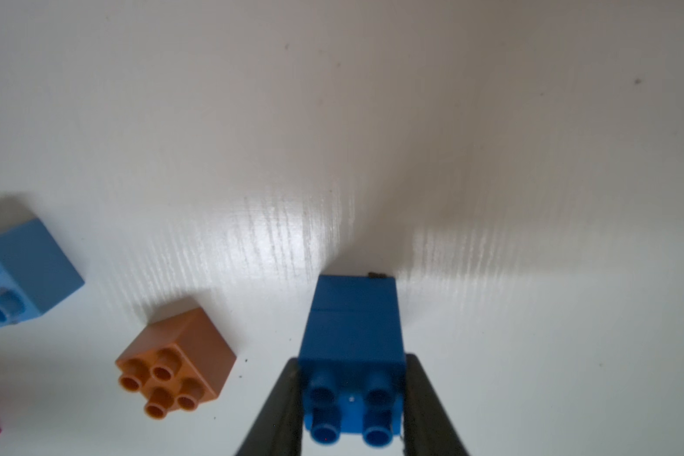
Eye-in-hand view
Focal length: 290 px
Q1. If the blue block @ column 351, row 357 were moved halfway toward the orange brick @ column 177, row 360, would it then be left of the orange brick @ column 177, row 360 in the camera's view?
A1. no

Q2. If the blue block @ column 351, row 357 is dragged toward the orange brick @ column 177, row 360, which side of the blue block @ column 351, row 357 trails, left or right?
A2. right

